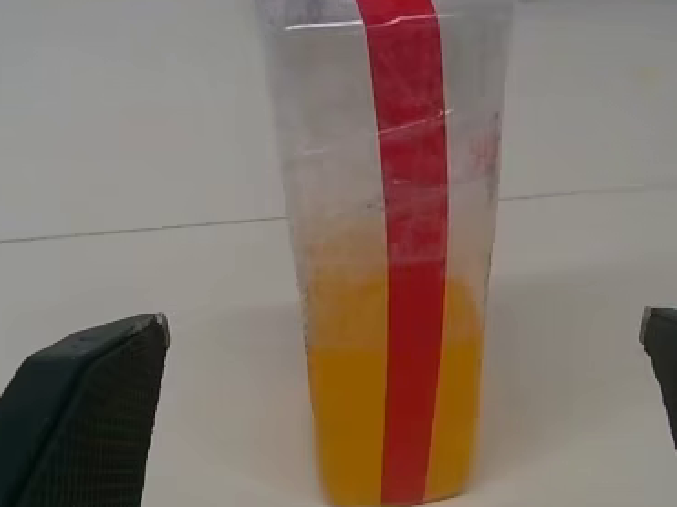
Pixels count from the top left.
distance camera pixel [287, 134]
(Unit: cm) About 12.5 cm
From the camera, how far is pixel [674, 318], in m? About 0.094 m
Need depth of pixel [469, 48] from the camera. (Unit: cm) About 11.6 cm
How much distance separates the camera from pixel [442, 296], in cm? About 14.3 cm
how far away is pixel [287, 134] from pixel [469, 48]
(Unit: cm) About 3.4 cm
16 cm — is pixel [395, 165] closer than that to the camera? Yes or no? Yes
